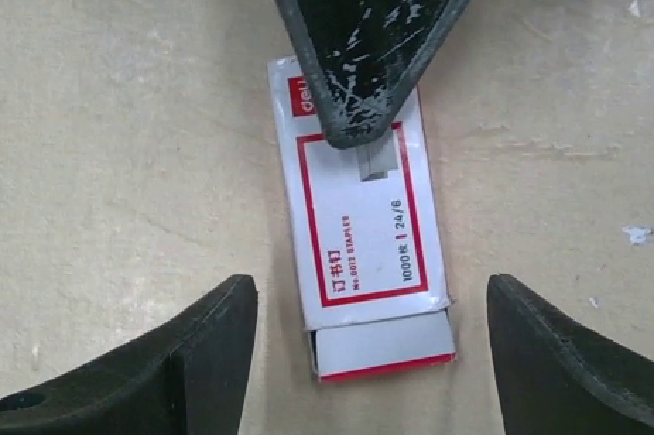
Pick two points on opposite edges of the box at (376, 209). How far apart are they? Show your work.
Actual size: about 3.7 cm
Opposite edges: (291, 222), (432, 201)
Size in pixels = sqrt((432 - 291)^2 + (222 - 201)^2) = 143 px
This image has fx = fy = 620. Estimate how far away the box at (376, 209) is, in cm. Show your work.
Depth = focal length * actual size / size in pixels = 620 * 3.7 / 143 = 16.0 cm
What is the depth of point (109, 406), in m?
0.071
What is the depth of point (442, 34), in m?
0.122
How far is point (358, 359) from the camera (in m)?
0.157
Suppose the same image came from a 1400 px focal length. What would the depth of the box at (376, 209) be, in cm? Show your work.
Depth = focal length * actual size / size in pixels = 1400 * 3.7 / 143 = 36.2 cm
